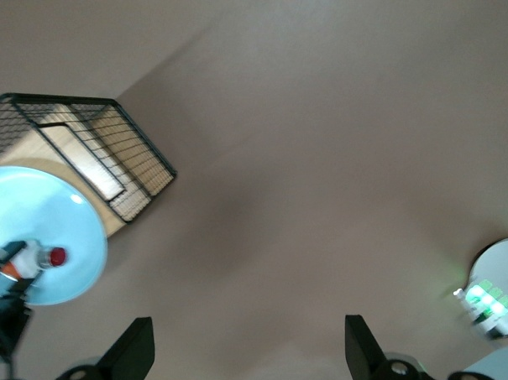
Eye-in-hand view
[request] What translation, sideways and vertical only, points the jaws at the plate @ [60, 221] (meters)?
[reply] Shift 0.250m to the left and 0.009m up.
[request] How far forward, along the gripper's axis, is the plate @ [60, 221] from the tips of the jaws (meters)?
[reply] Still 0.243m.
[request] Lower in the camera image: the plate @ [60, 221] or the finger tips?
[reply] The finger tips are lower in the camera image.
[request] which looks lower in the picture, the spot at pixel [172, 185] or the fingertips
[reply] In the picture, the fingertips appear lower than the spot at pixel [172, 185].
